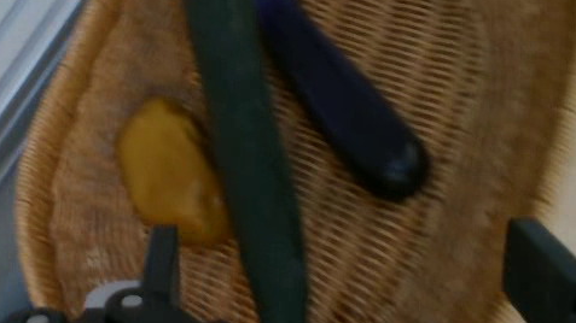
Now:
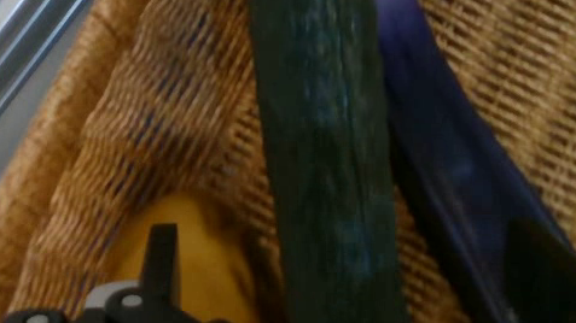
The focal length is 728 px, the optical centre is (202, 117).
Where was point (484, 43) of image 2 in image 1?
[336, 5]
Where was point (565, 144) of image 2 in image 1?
[390, 54]
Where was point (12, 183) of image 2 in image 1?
[52, 98]
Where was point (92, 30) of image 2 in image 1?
[93, 10]
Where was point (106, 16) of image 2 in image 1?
out of view
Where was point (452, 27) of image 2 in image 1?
out of view
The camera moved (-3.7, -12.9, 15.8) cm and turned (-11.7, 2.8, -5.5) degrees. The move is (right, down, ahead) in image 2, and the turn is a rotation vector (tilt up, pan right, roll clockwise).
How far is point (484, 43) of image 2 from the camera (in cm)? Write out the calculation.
In image 1: (336, 5)
Lens distortion: small
With the camera's turn undone = (336, 5) rotated by (11.7, -2.8, 5.5) degrees = (323, -140)
Parallax in y = -140 - 43 = -183 px
Pixels from centre = -140 - 117 = -257 px
Depth = (focal length * move down - pixels from centre * move ahead) / parallax = (728 * (-12.9) - (-257) * 15.8) / (-183) = (-9391.2 - (-4060.6)) / (-183) = -5330.6 / (-183) = 29.1 cm
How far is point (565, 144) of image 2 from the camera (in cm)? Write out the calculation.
In image 1: (390, 54)
Lens distortion: small
With the camera's turn undone = (390, 54) rotated by (11.7, -2.8, 5.5) degrees = (371, -81)
Parallax in y = -81 - 144 = -225 px
Pixels from centre = -81 - 117 = -198 px
Depth = (focal length * move down - pixels from centre * move ahead) / parallax = (728 * (-12.9) - (-198) * 15.8) / (-225) = (-9391.2 - (-3128.4)) / (-225) = -6262.8 / (-225) = 27.8 cm
